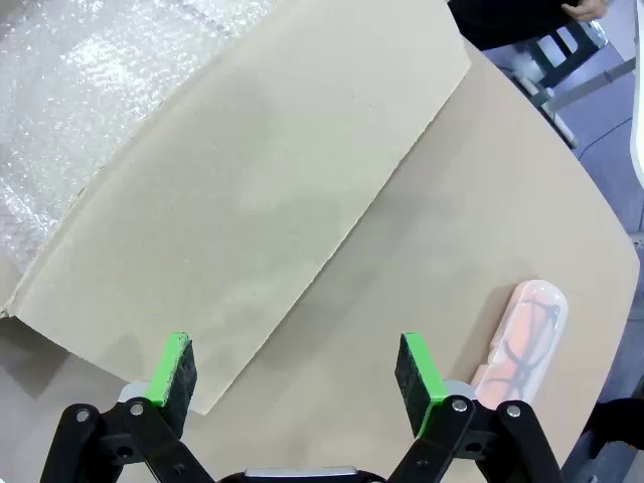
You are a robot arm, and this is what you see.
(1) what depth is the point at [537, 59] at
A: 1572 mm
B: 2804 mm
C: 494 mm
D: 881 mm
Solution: A
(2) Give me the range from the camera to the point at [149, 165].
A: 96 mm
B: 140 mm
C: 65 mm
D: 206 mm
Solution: B
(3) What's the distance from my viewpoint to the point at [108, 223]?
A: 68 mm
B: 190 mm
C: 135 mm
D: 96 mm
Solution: C
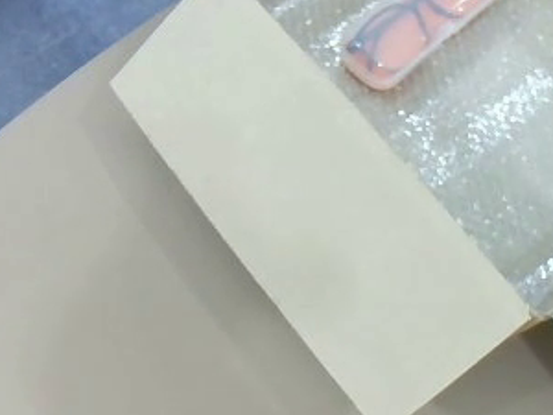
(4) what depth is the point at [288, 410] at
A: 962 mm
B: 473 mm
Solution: B
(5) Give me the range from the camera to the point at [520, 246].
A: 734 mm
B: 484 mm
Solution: B
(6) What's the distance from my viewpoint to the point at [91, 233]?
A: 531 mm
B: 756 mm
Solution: A
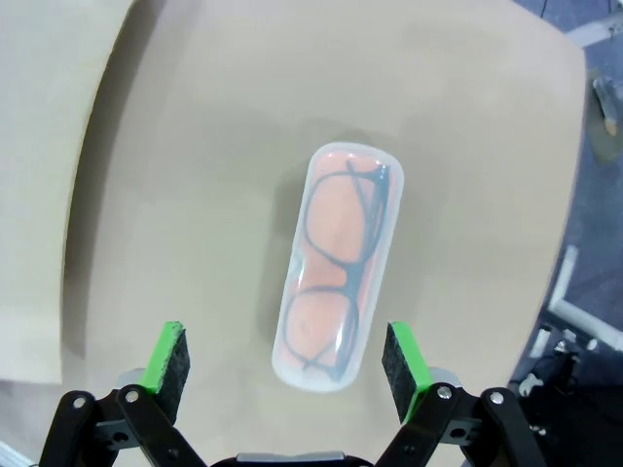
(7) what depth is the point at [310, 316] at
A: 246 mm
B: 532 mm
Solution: A
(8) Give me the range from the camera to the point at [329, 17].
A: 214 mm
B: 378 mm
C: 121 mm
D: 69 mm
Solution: A
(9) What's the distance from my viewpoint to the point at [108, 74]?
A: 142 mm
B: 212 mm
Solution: B
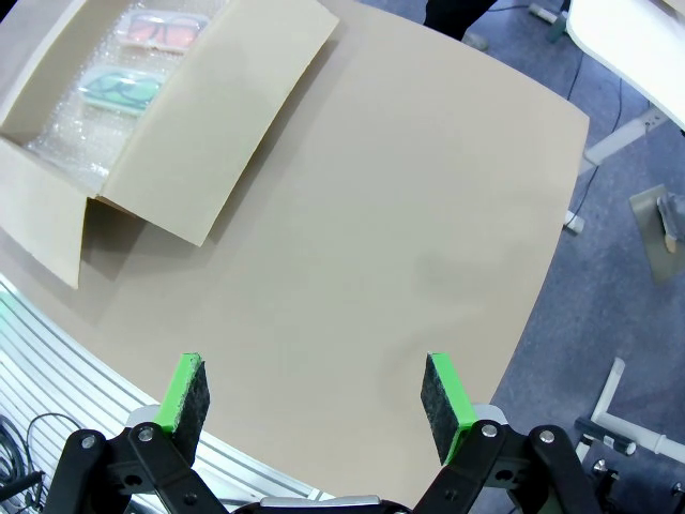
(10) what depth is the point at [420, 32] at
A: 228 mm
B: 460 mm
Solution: B
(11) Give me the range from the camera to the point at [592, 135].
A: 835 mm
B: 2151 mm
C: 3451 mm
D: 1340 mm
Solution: D
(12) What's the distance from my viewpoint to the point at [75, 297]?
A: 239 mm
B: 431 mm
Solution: B
